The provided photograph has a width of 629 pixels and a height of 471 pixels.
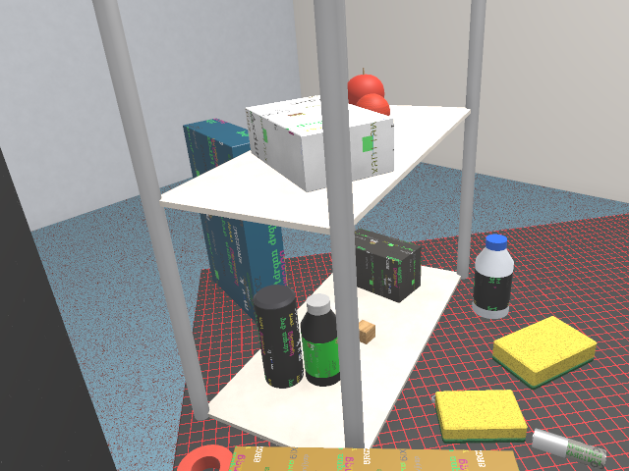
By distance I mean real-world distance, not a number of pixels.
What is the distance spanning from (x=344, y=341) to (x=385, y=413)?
0.691ft

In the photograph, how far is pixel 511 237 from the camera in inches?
39.85

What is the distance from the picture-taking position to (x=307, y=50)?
14.830 feet

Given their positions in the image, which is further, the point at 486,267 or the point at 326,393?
the point at 486,267

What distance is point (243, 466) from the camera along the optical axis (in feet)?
1.639

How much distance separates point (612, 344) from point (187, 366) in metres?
0.578

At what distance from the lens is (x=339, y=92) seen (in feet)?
1.178

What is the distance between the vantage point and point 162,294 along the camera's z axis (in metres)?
2.538

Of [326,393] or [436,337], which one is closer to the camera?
[326,393]

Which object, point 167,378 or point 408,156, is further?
point 167,378

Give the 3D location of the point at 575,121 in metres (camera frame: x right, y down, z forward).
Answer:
(1.616, -0.709, 3.127)

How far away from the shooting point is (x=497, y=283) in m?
0.751

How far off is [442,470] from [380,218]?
2.718 m

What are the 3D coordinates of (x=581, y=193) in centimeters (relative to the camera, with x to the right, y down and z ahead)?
(172.3, -27.0, 326.1)

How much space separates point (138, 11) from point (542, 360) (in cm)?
368.1

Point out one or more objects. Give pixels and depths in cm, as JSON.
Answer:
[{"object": "box", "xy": [386, 265], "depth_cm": 81.2}, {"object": "sponge", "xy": [543, 351], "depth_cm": 65.7}]

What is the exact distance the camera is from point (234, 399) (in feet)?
2.159

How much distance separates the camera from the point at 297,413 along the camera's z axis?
2.062 feet
